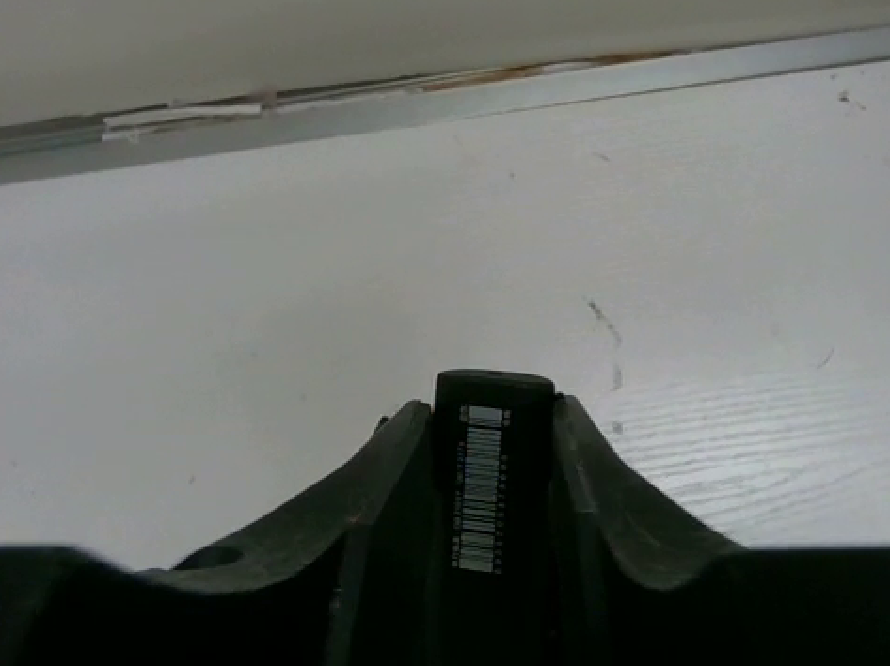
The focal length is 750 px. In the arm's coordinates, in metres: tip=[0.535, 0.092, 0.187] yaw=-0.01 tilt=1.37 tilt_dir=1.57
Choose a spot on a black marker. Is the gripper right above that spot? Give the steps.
Black marker: pixel (484, 484)
Spot straight below the gripper: (495, 415)
Gap right in the picture ≈ -0.001 m
Gap up in the picture ≈ -0.017 m
Picture right, in the arm's axes = (cos(yaw), sin(yaw)) = (cos(-0.01), sin(-0.01)) = (1.000, -0.010)
Picture up, in the arm's axes = (-sin(yaw), cos(yaw)) = (0.010, 1.000)
Move = gap right × picture right + gap up × picture up = -0.001 × (1.000, -0.010) + (-0.017) × (0.010, 1.000) = (-0.001, -0.017) m
Goal = tip + move = (0.535, 0.092) + (-0.001, -0.017) = (0.534, 0.075) m
Length of the move = √((-0.001)² + (-0.017)²) = 0.017 m
Lined up (within 0.02 m)? 0.017 < 0.02, so yes
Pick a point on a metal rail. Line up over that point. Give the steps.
Metal rail: pixel (574, 74)
Spot straight below the gripper: (495, 415)
Gap right in the picture ≈ 0.031 m
Gap up in the picture ≈ 0.253 m
Picture right, in the arm's axes = (cos(yaw), sin(yaw)) = (cos(-0.01), sin(-0.01)) = (1.000, -0.010)
Picture up, in the arm's axes = (-sin(yaw), cos(yaw)) = (0.010, 1.000)
Move = gap right × picture right + gap up × picture up = 0.031 × (1.000, -0.010) + 0.253 × (0.010, 1.000) = (0.034, 0.253) m
Goal = tip + move = (0.535, 0.092) + (0.034, 0.253) = (0.569, 0.345) m
Length of the move = √(0.034² + 0.253²) = 0.255 m
Lined up to begin with (within 0.02 m)? 0.255 ≥ 0.02, so no
